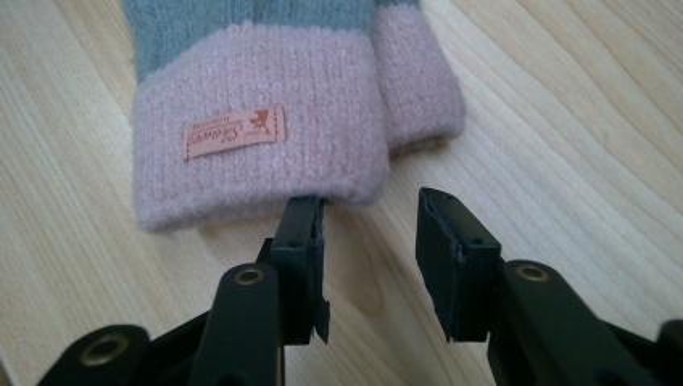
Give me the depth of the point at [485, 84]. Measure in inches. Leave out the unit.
5.2
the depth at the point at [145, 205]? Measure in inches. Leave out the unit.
4.3
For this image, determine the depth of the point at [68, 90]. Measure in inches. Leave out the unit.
5.6
